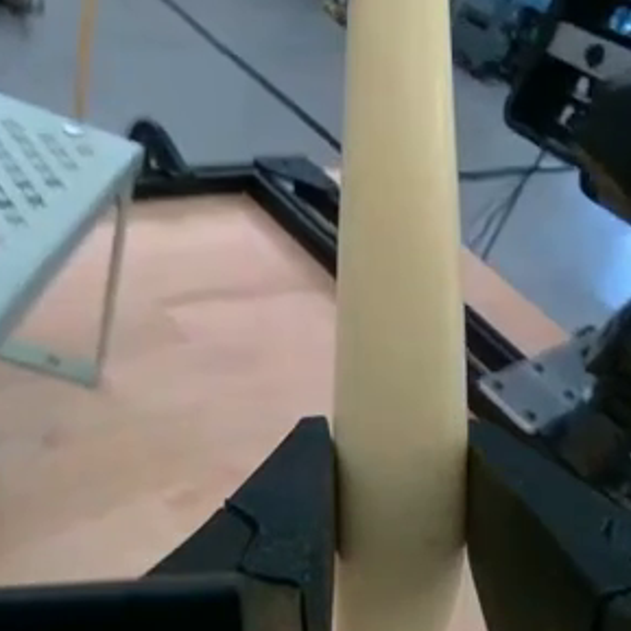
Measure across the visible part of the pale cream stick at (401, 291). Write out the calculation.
True size ≈ 1.6 cm
Edges: (339, 291), (459, 291)
Size in the image = 459 − 339 = 120 px
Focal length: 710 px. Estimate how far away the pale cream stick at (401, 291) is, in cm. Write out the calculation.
Depth = focal length × true size / size in the image = 710 × 1.6 / 120 = 9.5 cm
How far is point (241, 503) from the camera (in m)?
0.077
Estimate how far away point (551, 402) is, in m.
0.505
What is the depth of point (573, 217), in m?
3.327
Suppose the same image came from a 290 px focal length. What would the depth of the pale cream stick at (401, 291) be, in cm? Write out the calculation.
Depth = focal length × true size / size in the image = 290 × 1.6 / 120 = 3.9 cm
